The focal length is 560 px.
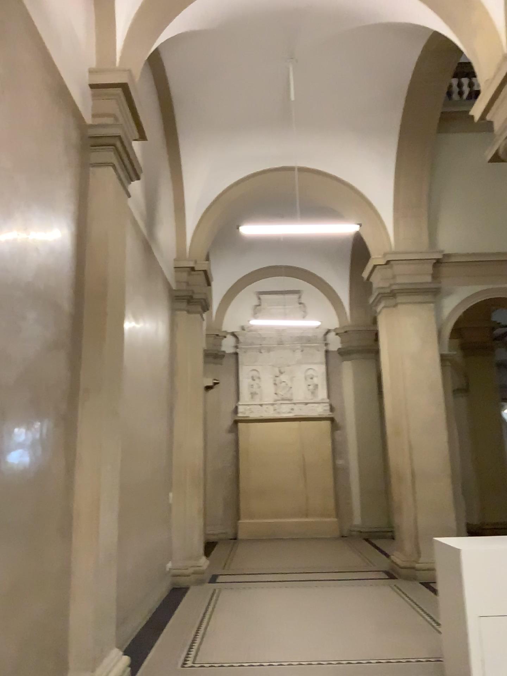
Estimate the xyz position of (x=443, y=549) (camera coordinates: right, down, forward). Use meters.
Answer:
(1.36, 1.53, 4.05)

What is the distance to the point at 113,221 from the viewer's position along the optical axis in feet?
14.6

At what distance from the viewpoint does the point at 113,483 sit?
4.07 metres

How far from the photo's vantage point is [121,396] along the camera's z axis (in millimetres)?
4383

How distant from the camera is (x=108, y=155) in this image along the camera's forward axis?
4.54 metres

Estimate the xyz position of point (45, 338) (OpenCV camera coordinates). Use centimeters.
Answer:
(-126, 1, 340)

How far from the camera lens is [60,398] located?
3.64 metres

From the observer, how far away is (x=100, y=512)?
3965 mm

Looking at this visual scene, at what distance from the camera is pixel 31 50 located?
336 cm

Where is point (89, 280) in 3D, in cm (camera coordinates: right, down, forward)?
(-122, -42, 418)

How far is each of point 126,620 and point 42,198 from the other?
3.34 metres

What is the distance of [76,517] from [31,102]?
8.63ft

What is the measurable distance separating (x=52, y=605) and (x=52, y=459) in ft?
2.86

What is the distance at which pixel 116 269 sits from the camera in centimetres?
437

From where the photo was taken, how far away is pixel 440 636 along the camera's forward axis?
421cm
